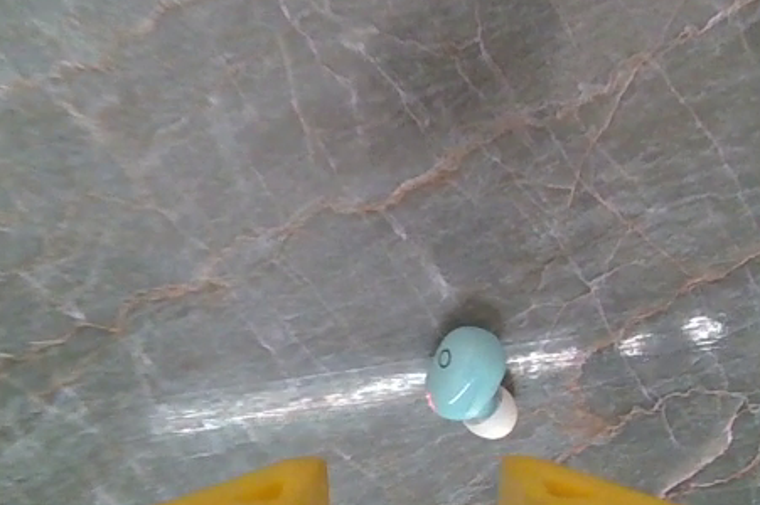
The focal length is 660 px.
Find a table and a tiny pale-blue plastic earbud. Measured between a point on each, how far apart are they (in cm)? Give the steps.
Table: at (203, 93), depth ≈ 14.0 cm
Tiny pale-blue plastic earbud: at (465, 374), depth ≈ 14.0 cm
Offset across the image ≈ 8.2 cm
Depth offset = 14.0 - 14.0 = 0.0 cm
Distance = √(offset across the image² + depth offset²) = √(8.2² + 0.0²) = 8.2 cm
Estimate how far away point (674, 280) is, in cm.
14.2
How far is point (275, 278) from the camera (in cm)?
15.2
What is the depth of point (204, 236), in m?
0.150
